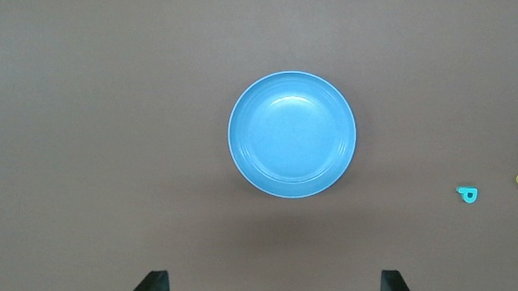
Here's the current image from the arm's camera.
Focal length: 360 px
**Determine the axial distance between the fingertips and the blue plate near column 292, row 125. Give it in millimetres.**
409

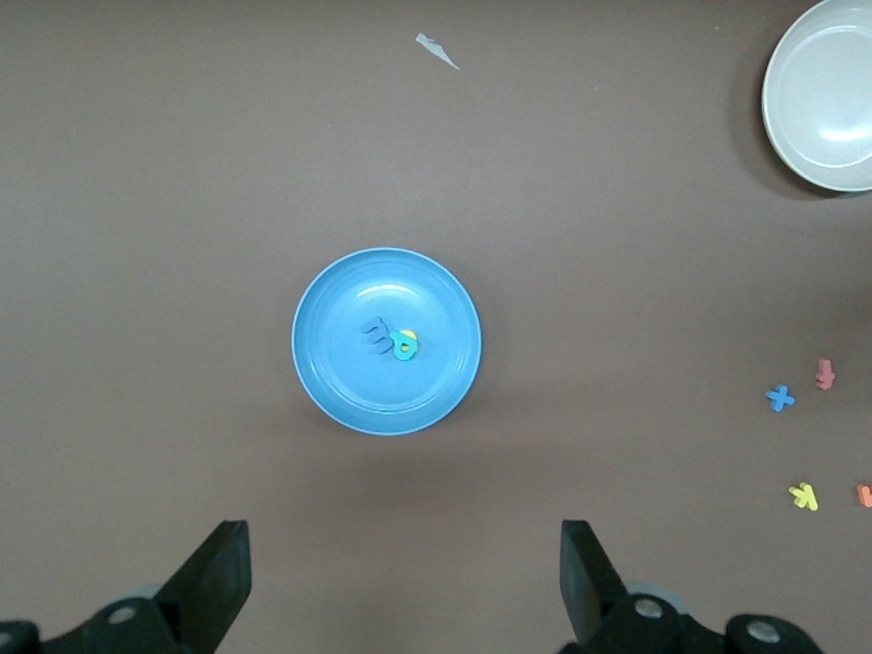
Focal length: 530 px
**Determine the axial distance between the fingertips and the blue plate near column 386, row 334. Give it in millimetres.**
405

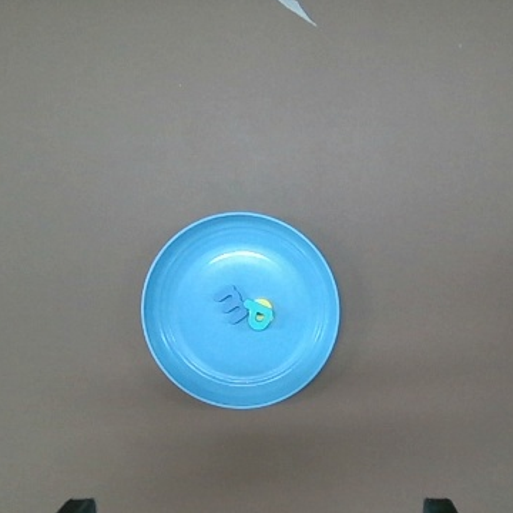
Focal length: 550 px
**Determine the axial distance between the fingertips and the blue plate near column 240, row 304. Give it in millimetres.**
405

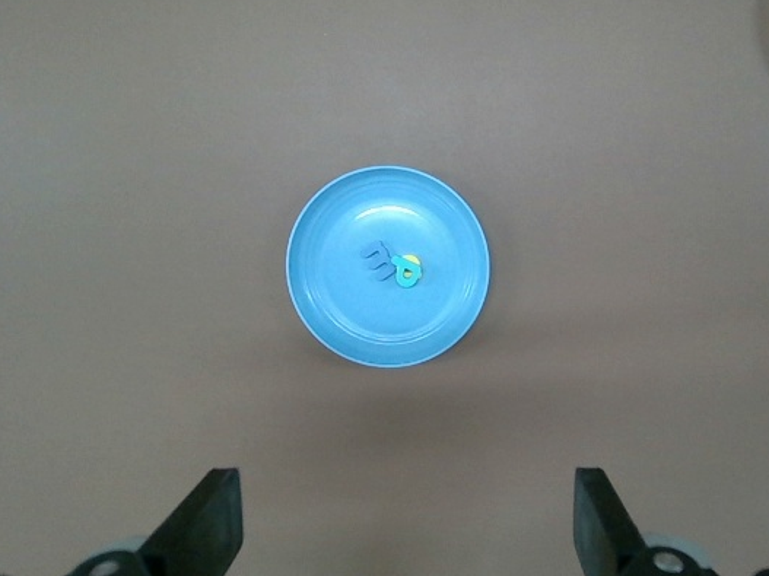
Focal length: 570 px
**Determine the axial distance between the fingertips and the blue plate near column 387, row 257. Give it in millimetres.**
404

